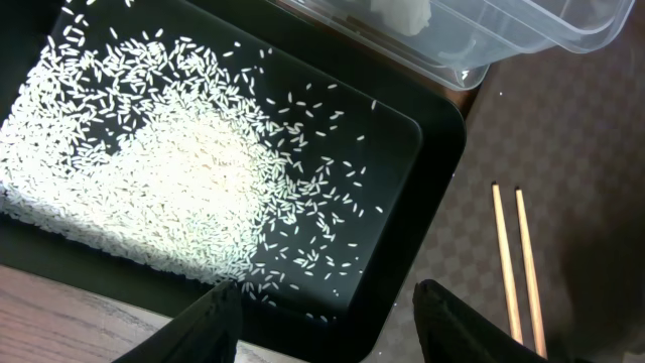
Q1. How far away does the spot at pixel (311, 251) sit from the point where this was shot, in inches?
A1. 9.3 inches.

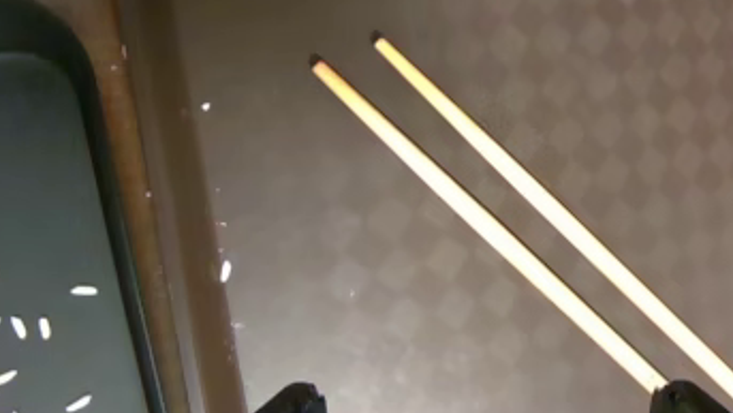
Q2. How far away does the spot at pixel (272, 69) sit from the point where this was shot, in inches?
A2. 8.9 inches.

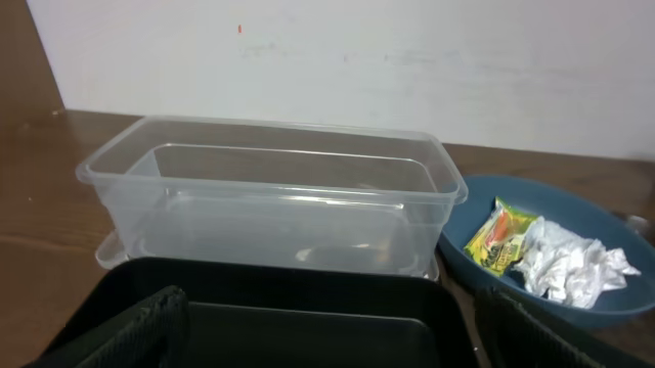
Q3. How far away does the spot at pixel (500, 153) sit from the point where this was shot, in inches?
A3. 23.1 inches.

